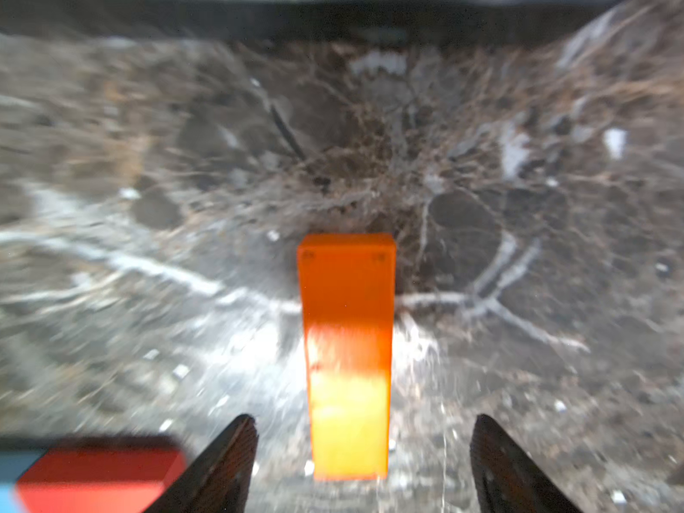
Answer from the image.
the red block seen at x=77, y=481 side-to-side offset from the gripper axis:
115 millimeters to the left
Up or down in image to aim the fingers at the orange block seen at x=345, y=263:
up
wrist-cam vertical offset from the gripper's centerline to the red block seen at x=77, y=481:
38 millimeters down
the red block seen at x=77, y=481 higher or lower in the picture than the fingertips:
lower
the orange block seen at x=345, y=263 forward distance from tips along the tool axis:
13 millimeters
